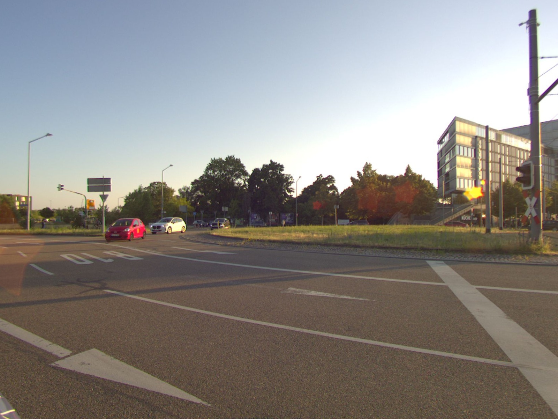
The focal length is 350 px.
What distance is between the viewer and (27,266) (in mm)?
10038

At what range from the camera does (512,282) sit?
7.75 metres

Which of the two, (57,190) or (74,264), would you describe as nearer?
(74,264)

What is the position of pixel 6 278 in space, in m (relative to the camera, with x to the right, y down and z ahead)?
(-6.68, 1.65, 8.10)

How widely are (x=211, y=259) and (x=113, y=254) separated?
4630 millimetres

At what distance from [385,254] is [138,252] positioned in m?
9.65

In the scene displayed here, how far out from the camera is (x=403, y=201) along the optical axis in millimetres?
71561

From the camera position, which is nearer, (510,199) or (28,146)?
(28,146)

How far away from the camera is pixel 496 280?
7.95 metres

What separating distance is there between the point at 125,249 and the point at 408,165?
222ft

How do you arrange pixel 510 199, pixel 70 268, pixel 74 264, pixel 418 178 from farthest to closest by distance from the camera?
pixel 510 199, pixel 418 178, pixel 74 264, pixel 70 268

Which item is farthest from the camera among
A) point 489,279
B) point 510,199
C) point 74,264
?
point 510,199

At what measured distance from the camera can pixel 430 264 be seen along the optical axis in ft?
34.6

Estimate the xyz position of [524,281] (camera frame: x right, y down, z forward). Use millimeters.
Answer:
(5268, 1501, 7888)

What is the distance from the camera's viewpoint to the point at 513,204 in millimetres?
79835

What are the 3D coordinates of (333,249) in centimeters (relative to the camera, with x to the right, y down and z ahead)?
(222, 159, 1442)

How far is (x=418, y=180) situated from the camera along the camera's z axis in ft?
233

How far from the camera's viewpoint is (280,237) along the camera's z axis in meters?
21.3

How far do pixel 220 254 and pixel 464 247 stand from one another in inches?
356

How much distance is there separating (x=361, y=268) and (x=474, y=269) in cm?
290

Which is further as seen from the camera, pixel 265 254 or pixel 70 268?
pixel 265 254

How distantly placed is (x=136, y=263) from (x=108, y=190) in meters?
21.8

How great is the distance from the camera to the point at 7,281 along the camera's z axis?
25.0ft
